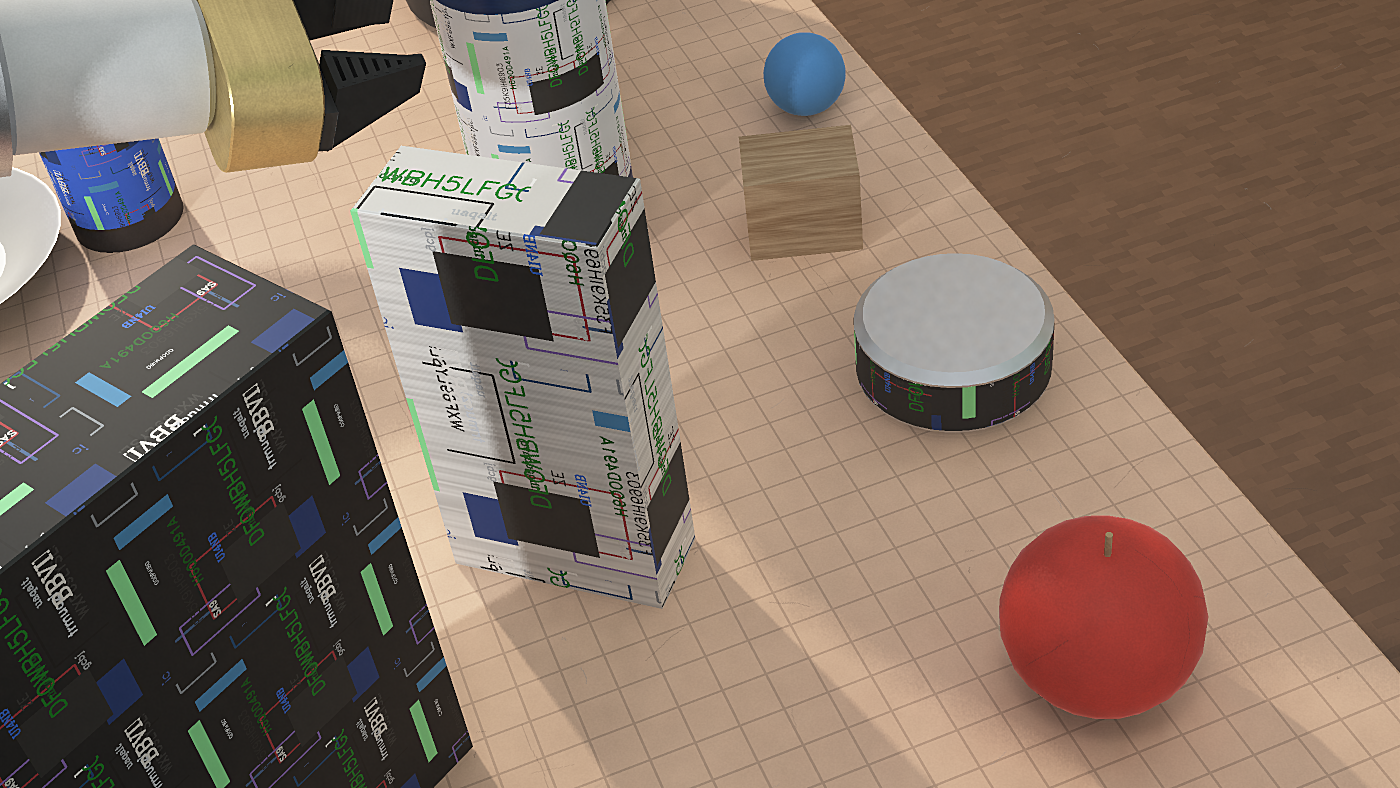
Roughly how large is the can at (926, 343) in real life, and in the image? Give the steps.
Actual size ~ 8.2 cm
Edge pixels: (855, 343), (1053, 343)
Size in pixels = 1053 - 855 = 198 px
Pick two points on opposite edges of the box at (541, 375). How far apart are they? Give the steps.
Actual size ~ 9.9 cm
Edge pixels: (406, 396), (666, 356)
Size in pixels = sqrt((666 - 406)**2 + (396 - 356)**2) = 263 px
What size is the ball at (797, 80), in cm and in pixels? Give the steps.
Actual size ~ 4.2 cm
Edge pixels: (775, 103), (833, 44)
Size in pixels = sqrt((833 - 775)**2 + (103 - 44)**2) = 83 px
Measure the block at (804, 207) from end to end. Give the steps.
Actual size ~ 5.9 cm
Edge pixels: (796, 130), (809, 254)
Size in pixels = sqrt((809 - 796)**2 + (254 - 130)**2) = 125 px
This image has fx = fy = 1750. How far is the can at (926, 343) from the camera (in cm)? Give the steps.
Depth = focal length * actual size / size in pixels = 1750 * 8.2 / 198 = 72.5 cm
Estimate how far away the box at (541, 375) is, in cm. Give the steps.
Depth = focal length * actual size / size in pixels = 1750 * 9.9 / 263 = 65.9 cm
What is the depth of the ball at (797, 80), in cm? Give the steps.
Depth = focal length * actual size / size in pixels = 1750 * 4.2 / 83 = 88.6 cm
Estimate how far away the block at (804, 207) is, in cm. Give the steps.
Depth = focal length * actual size / size in pixels = 1750 * 5.9 / 125 = 82.6 cm
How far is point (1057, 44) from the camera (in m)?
2.125
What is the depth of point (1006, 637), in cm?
61.8
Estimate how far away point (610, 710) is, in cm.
65.6
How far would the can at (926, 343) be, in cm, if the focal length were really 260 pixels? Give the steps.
Depth = focal length * actual size / size in pixels = 260 * 8.2 / 198 = 10.8 cm
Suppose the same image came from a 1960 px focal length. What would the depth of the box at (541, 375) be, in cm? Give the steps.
Depth = focal length * actual size / size in pixels = 1960 * 9.9 / 263 = 73.8 cm
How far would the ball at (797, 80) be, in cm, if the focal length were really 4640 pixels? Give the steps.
Depth = focal length * actual size / size in pixels = 4640 * 4.2 / 83 = 234.8 cm
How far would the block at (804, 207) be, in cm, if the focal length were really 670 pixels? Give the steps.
Depth = focal length * actual size / size in pixels = 670 * 5.9 / 125 = 31.6 cm
